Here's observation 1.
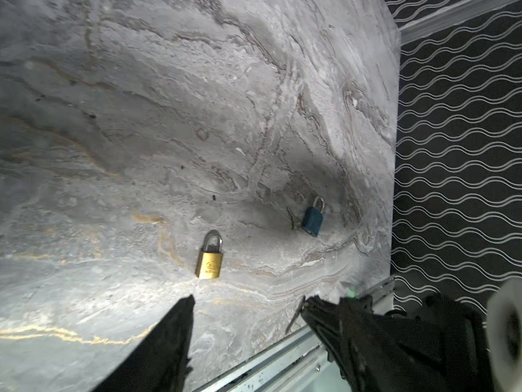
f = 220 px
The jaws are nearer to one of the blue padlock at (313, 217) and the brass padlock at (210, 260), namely the brass padlock.
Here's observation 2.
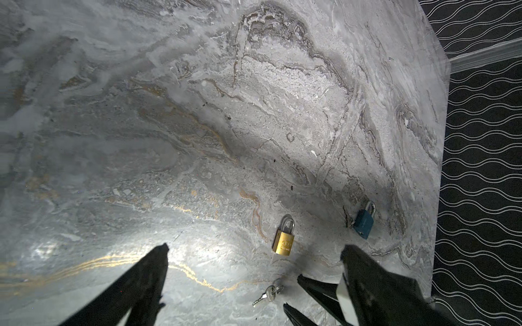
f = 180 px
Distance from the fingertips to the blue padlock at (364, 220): 30.0cm.
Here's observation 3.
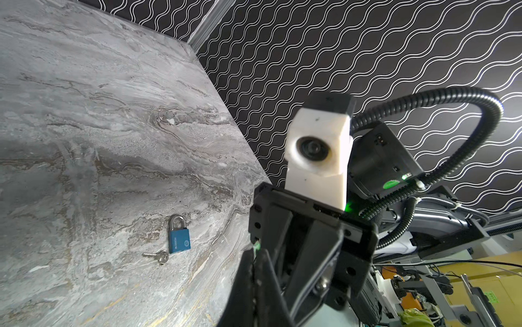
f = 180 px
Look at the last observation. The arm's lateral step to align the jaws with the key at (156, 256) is 16.4cm to the left.
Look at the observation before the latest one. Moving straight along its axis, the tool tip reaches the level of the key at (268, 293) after 6.7cm.
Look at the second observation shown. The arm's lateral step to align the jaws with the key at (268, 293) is 1.7cm to the right.
